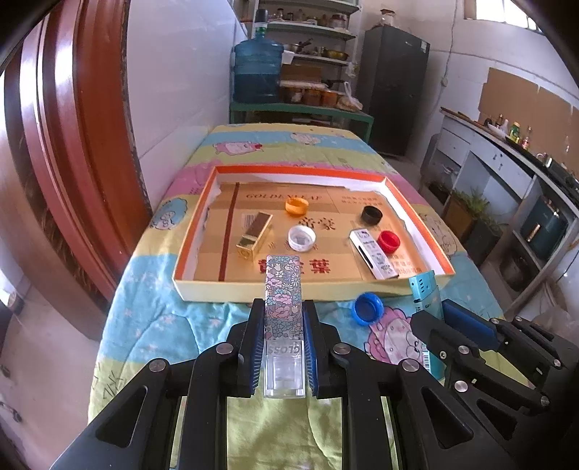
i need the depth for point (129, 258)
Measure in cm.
26.8
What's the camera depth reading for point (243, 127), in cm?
64.4
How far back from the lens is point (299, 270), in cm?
12.6
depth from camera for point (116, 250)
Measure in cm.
25.2
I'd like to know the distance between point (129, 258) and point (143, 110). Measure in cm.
22.3
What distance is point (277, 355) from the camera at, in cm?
9.9
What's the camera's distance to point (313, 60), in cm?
162.0
